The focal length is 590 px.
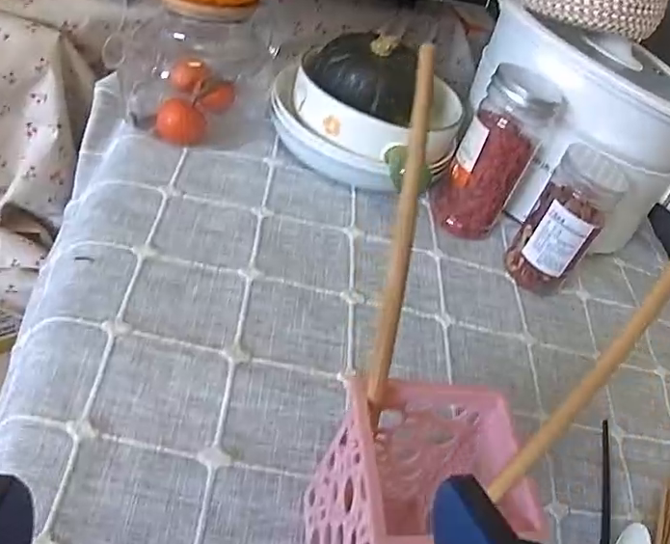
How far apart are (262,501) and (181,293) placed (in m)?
0.14

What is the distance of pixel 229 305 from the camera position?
37.1cm

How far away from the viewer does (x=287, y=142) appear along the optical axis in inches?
19.45

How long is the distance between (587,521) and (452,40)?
23.85 inches

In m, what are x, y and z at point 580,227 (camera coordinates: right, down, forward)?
(0.190, -0.037, 0.430)

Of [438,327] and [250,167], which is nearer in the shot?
[438,327]

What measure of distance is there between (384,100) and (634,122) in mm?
209

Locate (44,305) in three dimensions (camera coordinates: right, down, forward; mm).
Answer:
(-179, 19, 337)

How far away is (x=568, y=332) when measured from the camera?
0.46m

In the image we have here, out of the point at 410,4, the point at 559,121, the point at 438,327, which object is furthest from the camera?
the point at 410,4

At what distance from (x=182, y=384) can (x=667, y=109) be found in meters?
0.42

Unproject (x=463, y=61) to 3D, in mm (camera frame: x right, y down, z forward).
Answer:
(180, -283, 756)

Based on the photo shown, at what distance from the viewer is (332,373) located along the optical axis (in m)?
0.36

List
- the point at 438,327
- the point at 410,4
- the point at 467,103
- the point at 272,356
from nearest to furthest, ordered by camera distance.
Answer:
the point at 272,356
the point at 438,327
the point at 467,103
the point at 410,4

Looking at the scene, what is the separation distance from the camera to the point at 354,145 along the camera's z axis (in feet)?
1.53

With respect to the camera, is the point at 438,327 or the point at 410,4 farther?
the point at 410,4

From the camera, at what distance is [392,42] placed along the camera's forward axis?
470 millimetres

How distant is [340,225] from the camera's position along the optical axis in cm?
46.2

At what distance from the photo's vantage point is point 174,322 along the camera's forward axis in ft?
1.14

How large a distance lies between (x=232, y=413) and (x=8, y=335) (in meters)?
0.43

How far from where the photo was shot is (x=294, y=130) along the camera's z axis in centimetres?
48.1

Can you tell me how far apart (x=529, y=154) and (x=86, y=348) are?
358mm

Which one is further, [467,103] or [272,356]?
[467,103]
